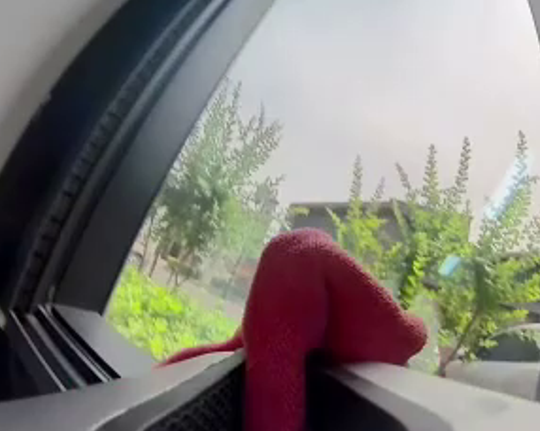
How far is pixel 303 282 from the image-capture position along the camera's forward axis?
96 mm

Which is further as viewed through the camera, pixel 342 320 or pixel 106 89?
pixel 106 89

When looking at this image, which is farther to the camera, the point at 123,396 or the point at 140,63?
the point at 140,63

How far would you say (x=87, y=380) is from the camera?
140 mm

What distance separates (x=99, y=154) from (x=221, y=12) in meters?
0.21

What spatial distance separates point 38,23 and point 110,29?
0.07 metres

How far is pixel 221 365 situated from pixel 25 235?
0.20 metres

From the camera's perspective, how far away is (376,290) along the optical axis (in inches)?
3.83

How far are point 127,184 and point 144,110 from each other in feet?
0.22

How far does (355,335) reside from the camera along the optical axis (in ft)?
0.31

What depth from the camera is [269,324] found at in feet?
0.30

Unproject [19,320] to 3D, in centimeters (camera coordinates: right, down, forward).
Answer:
(-18.3, 7.6, 16.3)

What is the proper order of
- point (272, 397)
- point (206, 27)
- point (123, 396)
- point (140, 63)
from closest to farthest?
point (123, 396) < point (272, 397) < point (140, 63) < point (206, 27)

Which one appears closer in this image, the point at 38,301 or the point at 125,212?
the point at 38,301

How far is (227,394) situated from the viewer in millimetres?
83

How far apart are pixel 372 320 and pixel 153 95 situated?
0.824ft

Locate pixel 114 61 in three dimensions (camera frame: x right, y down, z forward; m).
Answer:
(-0.143, -0.141, 0.226)

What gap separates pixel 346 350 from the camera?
9.3 cm

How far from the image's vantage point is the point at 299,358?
0.290 ft

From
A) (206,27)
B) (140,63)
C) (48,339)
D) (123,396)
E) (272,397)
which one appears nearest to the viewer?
(123,396)

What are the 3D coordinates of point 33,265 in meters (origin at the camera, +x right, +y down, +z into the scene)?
(-0.177, 0.037, 0.177)

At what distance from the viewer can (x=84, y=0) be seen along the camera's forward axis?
19.1 cm

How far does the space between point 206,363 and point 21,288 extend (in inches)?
7.00
